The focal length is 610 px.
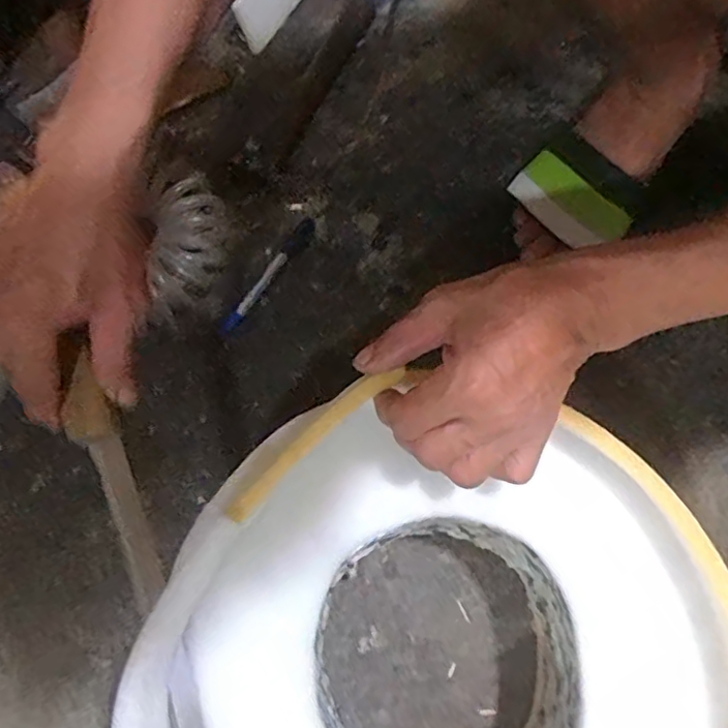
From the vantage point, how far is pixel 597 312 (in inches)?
11.76

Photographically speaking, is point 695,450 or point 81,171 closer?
point 81,171

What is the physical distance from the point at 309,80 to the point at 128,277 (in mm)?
370

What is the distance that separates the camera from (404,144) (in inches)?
23.17

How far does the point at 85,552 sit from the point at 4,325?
0.722ft

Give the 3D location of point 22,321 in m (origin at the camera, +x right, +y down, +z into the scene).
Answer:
(-0.169, -0.021, 0.303)

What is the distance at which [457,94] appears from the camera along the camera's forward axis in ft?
1.998

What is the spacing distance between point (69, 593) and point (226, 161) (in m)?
0.376

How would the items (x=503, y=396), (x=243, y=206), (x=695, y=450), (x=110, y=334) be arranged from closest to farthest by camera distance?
(x=503, y=396) → (x=110, y=334) → (x=695, y=450) → (x=243, y=206)

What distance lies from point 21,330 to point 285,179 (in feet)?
1.035

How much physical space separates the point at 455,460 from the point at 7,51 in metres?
0.521

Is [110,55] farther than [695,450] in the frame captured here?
No

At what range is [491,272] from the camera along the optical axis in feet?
1.025

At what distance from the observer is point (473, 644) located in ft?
1.432

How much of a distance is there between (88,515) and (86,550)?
0.99 inches

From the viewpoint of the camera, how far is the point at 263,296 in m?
0.522

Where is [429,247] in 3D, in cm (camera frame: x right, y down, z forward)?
(5.8, -10.3, 54.4)

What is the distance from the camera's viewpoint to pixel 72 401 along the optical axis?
1.129ft

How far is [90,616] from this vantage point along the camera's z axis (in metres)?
0.438

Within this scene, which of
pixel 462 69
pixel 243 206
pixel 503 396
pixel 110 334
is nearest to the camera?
pixel 503 396

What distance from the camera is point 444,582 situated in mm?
450

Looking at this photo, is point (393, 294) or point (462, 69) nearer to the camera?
point (393, 294)

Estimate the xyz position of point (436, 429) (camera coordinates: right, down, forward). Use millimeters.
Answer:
(37, 33, 308)
